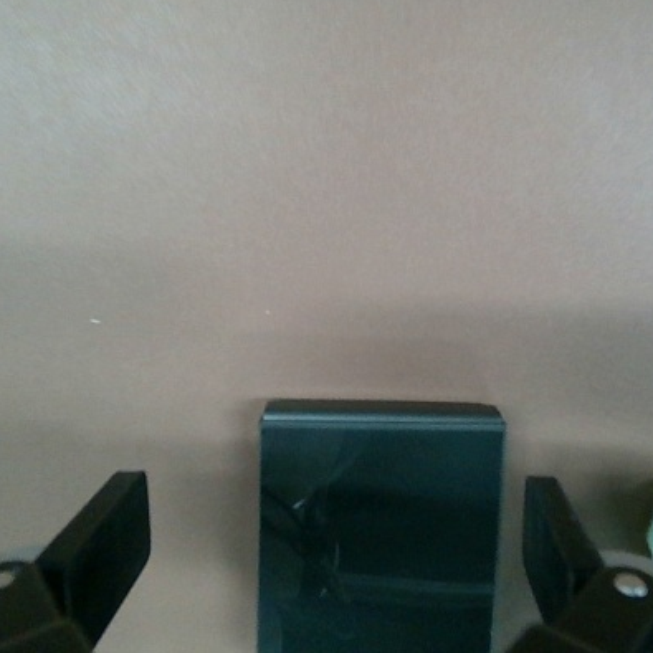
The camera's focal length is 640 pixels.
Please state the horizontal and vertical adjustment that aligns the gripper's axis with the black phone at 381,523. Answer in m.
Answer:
Right 0.010 m, down 0.022 m.
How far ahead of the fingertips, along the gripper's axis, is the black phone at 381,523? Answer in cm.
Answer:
Approximately 2.3 cm.
